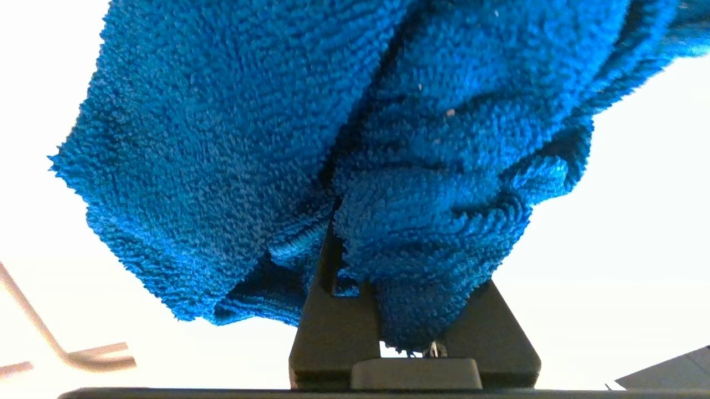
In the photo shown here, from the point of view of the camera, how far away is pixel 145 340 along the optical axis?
18.7 cm

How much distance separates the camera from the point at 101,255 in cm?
14.6

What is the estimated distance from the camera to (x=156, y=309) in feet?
0.57

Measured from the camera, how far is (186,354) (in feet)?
0.67

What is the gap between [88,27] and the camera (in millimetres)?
98
